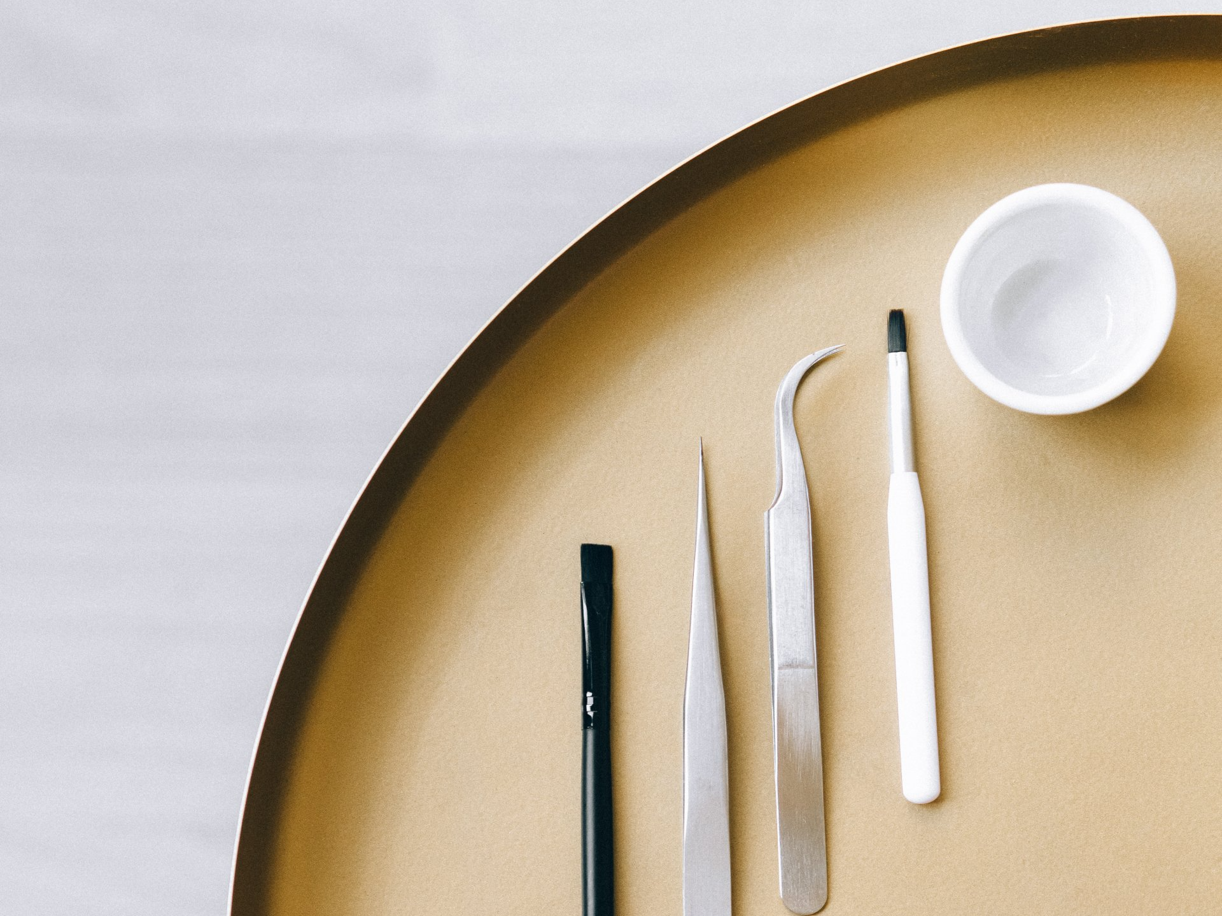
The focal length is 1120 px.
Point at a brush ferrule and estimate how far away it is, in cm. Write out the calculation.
Position in the image: (900, 414)
Edge pixels: (896, 352), (902, 472)
Size in the image = sqrt((902 - 896)^2 + (472 - 352)^2) = 120 px
Actual size ≈ 2.5 cm
Depth = focal length * actual size / size in the image = 1120 * 2.5 / 120 = 23.3 cm
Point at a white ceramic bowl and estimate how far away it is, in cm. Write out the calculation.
Position in the image: (1057, 297)
Edge pixels: (960, 363), (1158, 233)
Size in the image = sqrt((1158 - 960)^2 + (363 - 233)^2) = 237 px
Actual size ≈ 4.9 cm
Depth = focal length * actual size / size in the image = 1120 * 4.9 / 237 = 23.2 cm
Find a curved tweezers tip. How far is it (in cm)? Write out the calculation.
Position in the image: (787, 405)
Edge pixels: (769, 508), (810, 354)
Size in the image = sqrt((810 - 769)^2 + (508 - 354)^2) = 159 px
Actual size ≈ 3.4 cm
Depth = focal length * actual size / size in the image = 1120 * 3.4 / 159 = 23.9 cm
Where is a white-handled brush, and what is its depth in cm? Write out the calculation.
Position in the image: (909, 581)
Edge pixels: (895, 310), (920, 801)
Size in the image = sqrt((920 - 895)^2 + (801 - 310)^2) = 492 px
Actual size ≈ 10.2 cm
Depth = focal length * actual size / size in the image = 1120 * 10.2 / 492 = 23.2 cm
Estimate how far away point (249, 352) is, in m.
0.282
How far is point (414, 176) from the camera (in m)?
0.283
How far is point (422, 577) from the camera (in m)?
0.240
